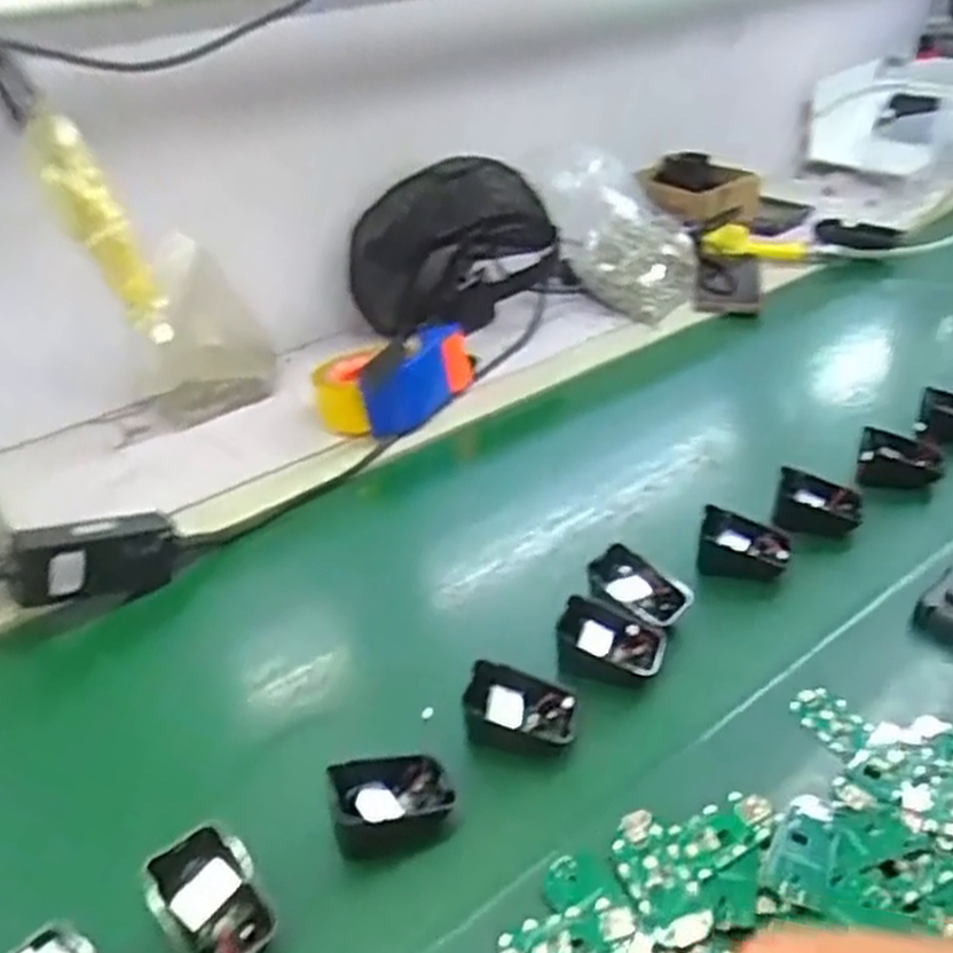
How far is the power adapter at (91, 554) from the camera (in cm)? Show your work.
Endpoints: (4, 574), (178, 550)
Actual size ~ 13.0 cm
Size in the image = sqrt((178 - 4)**2 + (574 - 550)**2) = 176 px
Focal length ~ 920 px
Distance = focal length * actual size / size in the image = 920 * 13.0 / 176 = 68.0 cm
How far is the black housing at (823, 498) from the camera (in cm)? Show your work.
Endpoints: (775, 498), (862, 513)
Actual size ~ 6.8 cm
Size in the image = sqrt((862 - 775)**2 + (513 - 498)**2) = 88 px
Distance = focal length * actual size / size in the image = 920 * 6.8 / 88 = 71.1 cm
